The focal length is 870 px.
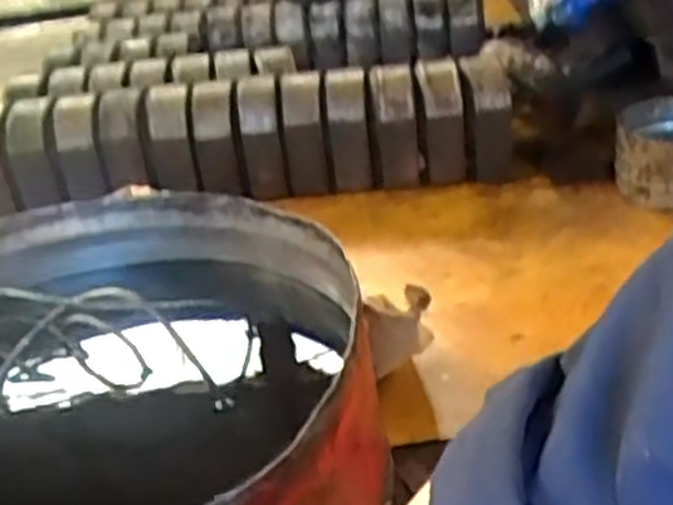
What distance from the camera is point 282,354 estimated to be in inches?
41.97

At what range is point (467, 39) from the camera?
6.863ft

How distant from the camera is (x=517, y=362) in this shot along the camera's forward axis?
1264 millimetres

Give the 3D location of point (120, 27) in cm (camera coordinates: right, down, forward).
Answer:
(-59.5, -62.1, 243.8)

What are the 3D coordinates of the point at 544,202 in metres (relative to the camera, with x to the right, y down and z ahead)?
(0.385, -0.093, 1.599)

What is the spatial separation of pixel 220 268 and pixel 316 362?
157mm

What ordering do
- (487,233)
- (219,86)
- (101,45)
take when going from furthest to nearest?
(101,45) → (219,86) → (487,233)

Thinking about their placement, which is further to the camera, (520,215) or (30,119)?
(30,119)

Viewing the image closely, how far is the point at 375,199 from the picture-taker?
164.6 centimetres

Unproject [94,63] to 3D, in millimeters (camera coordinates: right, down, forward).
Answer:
(-585, -458, 2148)

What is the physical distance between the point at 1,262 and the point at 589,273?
2.821ft

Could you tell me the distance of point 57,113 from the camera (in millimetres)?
1872

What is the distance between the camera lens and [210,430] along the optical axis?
41.05 inches

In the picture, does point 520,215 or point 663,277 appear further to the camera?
point 520,215

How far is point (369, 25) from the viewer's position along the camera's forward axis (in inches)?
84.24

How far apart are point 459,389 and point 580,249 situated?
39.8 cm

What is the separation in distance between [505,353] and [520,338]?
36 mm

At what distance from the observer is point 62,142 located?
1.958 metres

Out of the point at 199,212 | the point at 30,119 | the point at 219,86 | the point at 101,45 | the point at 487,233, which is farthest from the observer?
the point at 101,45

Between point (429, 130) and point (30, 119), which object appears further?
point (30, 119)

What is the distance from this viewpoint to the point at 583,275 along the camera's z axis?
53.93 inches

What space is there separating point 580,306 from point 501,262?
0.579ft

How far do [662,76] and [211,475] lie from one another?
147.6 centimetres
